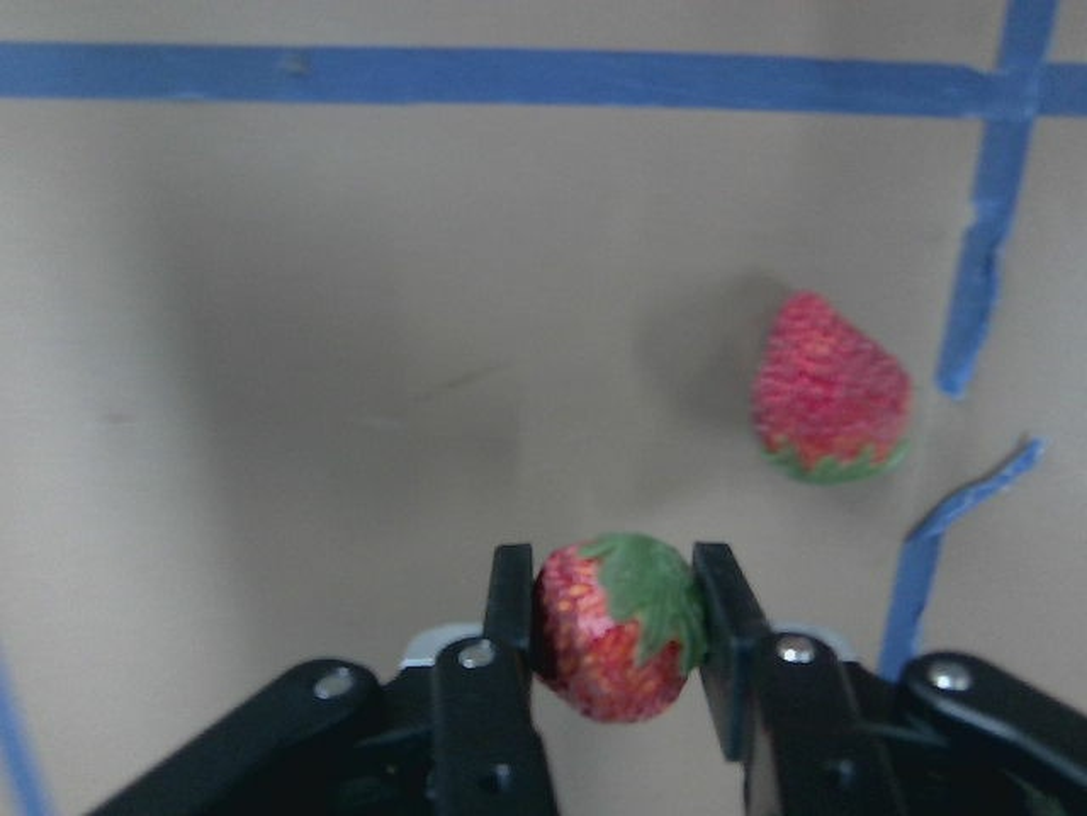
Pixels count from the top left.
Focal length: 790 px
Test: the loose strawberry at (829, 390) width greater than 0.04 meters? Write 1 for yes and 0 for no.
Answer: 0
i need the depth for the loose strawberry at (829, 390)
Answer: 152 millimeters
